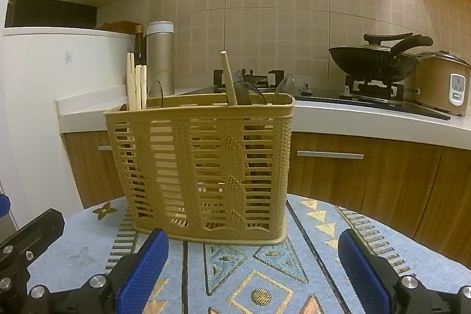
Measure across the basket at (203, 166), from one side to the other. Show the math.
True size: about 16.4 cm
Opposite edges: (199, 94), (199, 242)
Apparent size = 242 - 94 = 148 px
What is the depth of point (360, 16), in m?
0.810
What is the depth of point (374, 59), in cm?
56.9
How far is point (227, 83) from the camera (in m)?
0.172
